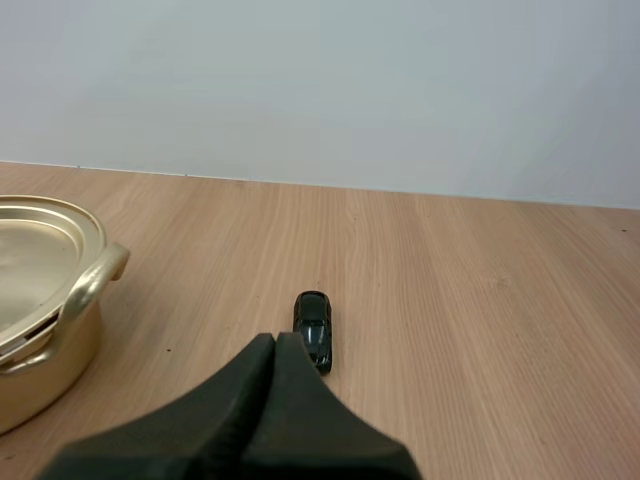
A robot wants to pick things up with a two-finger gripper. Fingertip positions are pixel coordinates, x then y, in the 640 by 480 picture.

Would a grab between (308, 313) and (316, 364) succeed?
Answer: No

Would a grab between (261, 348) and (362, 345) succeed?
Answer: Yes

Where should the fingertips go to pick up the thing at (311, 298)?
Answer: [[278, 337], [345, 337]]

